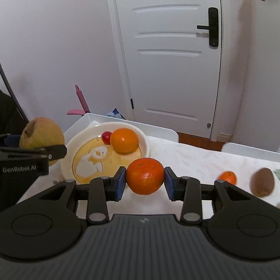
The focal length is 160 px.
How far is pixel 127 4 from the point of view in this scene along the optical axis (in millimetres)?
853

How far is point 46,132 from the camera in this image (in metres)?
0.178

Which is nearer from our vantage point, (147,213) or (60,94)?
(147,213)

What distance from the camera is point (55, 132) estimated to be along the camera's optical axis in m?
0.189

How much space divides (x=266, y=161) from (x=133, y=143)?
0.999ft

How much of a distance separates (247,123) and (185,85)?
1.871ft

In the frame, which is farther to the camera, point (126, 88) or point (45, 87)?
point (126, 88)

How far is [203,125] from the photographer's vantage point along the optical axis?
4.286 ft

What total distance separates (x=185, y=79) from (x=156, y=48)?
31.3cm

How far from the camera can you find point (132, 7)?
2.826 ft

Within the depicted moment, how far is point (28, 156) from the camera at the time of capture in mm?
123

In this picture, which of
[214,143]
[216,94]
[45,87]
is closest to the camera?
[45,87]

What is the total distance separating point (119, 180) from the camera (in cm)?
10.8

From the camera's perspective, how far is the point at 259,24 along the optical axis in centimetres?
43.7

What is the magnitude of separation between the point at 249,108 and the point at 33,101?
1.165 meters

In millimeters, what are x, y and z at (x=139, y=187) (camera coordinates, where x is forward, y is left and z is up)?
(121, 0, -36)

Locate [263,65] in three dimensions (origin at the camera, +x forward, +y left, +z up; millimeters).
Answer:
(478, -528, 313)

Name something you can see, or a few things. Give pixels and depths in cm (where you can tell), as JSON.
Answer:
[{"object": "small red fruit", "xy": [106, 136], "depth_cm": 37.4}, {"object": "floral tablecloth", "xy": [195, 163], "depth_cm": 31.7}, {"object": "kiwi", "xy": [262, 182], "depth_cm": 22.4}, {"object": "plate", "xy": [70, 151], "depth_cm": 35.8}, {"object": "small tangerine", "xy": [228, 177]}]
